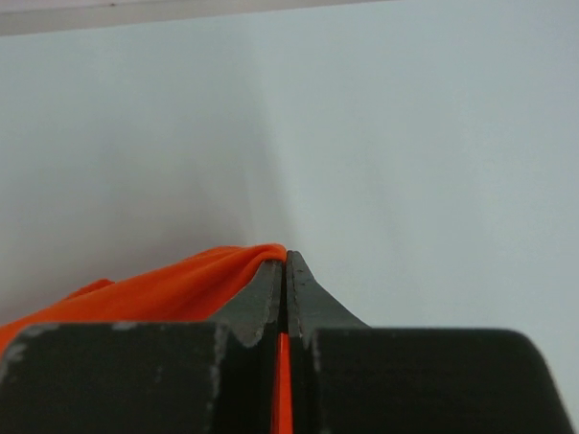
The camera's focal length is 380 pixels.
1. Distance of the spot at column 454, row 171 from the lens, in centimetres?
The spot at column 454, row 171 sits about 29.4 centimetres away.
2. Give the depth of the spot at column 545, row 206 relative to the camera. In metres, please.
Roughly 0.307 metres.
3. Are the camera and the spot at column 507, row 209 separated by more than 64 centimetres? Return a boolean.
False
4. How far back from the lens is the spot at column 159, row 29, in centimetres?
I'd say 26.5 centimetres.
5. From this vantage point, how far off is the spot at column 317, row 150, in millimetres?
About 272 millimetres.
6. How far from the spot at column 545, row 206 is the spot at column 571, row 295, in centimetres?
Approximately 7.3 centimetres.
